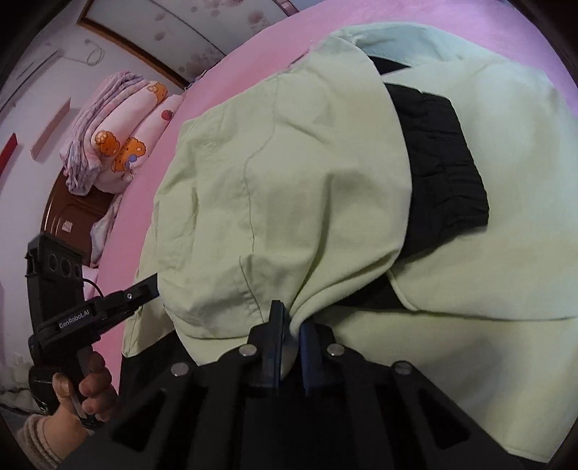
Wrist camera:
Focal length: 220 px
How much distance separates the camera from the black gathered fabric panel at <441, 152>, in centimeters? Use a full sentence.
The distance between the lens and the black gathered fabric panel at <441, 152> is 9.8 cm.
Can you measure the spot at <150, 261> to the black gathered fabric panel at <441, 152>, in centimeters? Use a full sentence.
The black gathered fabric panel at <441, 152> lies at a distance from the spot at <150, 261> of about 35.6 cm.
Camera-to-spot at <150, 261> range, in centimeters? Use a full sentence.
The depth at the spot at <150, 261> is 28.2 cm.
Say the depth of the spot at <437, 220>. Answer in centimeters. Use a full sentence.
The range from the camera to the spot at <437, 220> is 9.2 cm.
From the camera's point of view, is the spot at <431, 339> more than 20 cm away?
nope
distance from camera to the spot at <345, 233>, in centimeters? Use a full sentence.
The depth of the spot at <345, 233> is 10.8 cm.
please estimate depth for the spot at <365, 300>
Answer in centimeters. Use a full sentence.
The depth at the spot at <365, 300> is 10.9 cm.
